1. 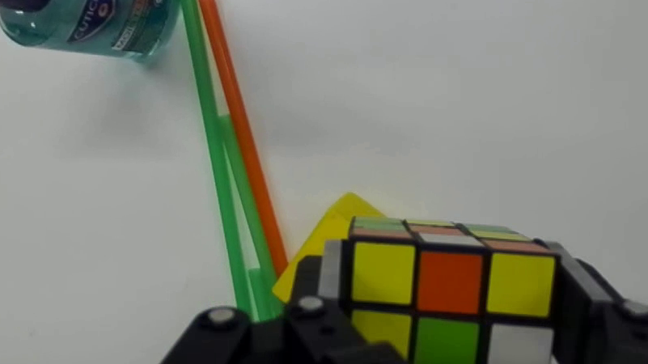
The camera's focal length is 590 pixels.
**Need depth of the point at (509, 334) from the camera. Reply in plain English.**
The camera is separated from the point at (509, 334) by 15.4 cm.

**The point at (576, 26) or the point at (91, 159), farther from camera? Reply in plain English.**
Between the point at (576, 26) and the point at (91, 159), the more distant from the lens is the point at (91, 159).

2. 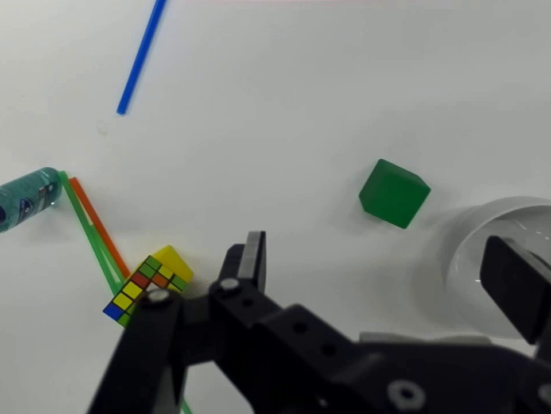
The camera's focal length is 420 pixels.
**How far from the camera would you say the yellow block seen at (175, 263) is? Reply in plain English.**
The picture puts the yellow block seen at (175, 263) at a depth of 49.9 cm.

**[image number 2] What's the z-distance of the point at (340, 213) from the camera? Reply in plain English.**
The point at (340, 213) sits 47.6 cm from the camera.

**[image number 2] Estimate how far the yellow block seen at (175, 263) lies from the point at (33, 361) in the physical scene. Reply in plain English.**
The direct distance between the point at (33, 361) and the yellow block seen at (175, 263) works out to 26.1 cm.

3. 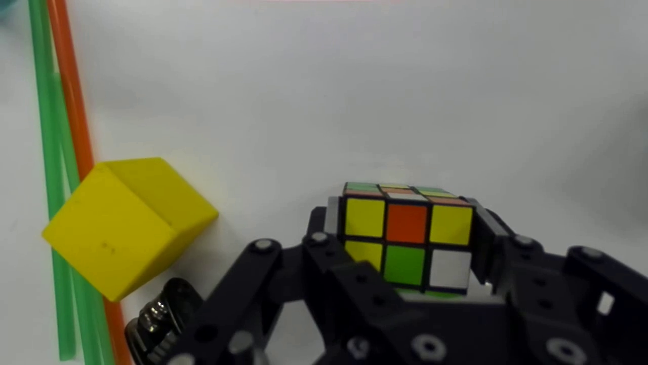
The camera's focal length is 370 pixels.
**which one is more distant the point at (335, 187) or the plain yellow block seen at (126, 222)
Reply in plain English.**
Of the point at (335, 187) and the plain yellow block seen at (126, 222), the more remote from the camera is the point at (335, 187).

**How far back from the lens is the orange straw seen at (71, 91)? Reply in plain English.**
The orange straw seen at (71, 91) is at a depth of 22.2 cm.

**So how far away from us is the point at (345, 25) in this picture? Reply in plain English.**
The camera depth at the point at (345, 25) is 20.7 cm.

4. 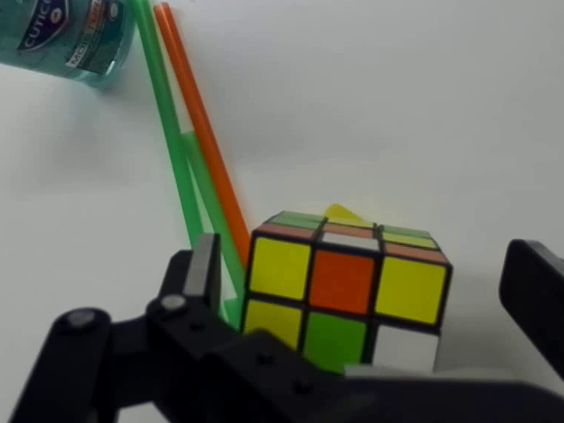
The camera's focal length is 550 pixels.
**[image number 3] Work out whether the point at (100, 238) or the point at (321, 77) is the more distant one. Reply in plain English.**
As for the point at (100, 238) and the point at (321, 77), the farther away is the point at (321, 77).

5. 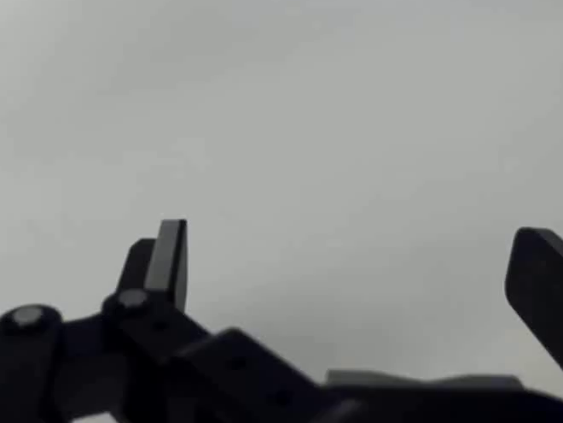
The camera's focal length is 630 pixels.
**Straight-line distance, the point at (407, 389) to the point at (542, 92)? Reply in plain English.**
The distance from the point at (407, 389) to the point at (542, 92) is 47.3 cm.

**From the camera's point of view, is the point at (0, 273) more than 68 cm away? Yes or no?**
No.

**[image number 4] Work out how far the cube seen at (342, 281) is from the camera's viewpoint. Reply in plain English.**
From where the picture was taken, the cube seen at (342, 281) is about 16.3 cm away.

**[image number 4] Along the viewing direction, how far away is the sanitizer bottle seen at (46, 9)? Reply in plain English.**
Seen from the camera, the sanitizer bottle seen at (46, 9) lies at a depth of 19.1 cm.

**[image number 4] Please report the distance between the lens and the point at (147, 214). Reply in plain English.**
The picture puts the point at (147, 214) at a depth of 27.6 cm.

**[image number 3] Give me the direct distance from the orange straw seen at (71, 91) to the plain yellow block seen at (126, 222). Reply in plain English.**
As the crow flies, the orange straw seen at (71, 91) to the plain yellow block seen at (126, 222) is 10.7 cm.

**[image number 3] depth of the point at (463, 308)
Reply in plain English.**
The camera sees the point at (463, 308) at a depth of 9.7 cm.

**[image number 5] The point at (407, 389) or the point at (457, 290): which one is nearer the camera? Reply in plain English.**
Of the point at (407, 389) and the point at (457, 290), the one in front from the camera's view is the point at (407, 389).

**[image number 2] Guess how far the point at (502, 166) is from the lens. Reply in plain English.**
Looking through the camera, the point at (502, 166) is about 44.9 cm away.

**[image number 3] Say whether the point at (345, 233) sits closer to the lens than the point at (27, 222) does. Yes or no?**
Yes.

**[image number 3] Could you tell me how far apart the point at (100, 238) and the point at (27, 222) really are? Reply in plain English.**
Taking depth into account, the point at (100, 238) and the point at (27, 222) are 10.5 cm apart.

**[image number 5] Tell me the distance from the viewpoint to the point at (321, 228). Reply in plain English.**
The estimated depth of the point at (321, 228) from the camera is 47.8 cm.

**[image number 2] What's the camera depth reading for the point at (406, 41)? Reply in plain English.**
The estimated depth of the point at (406, 41) from the camera is 41.4 cm.

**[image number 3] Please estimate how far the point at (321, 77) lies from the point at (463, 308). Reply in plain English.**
Taking depth into account, the point at (321, 77) and the point at (463, 308) are 15.2 cm apart.

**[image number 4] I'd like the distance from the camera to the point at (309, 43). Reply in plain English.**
Looking through the camera, the point at (309, 43) is about 25.4 cm away.

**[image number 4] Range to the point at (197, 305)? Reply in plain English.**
The depth of the point at (197, 305) is 11.6 cm.

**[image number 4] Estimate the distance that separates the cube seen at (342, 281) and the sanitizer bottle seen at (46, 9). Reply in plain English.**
A straight line from the cube seen at (342, 281) to the sanitizer bottle seen at (46, 9) would be 14.1 cm long.

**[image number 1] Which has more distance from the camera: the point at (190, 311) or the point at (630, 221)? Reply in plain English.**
Of the point at (630, 221) and the point at (190, 311), the more remote from the camera is the point at (190, 311).

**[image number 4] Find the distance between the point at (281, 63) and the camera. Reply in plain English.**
The point at (281, 63) sits 25.7 cm from the camera.

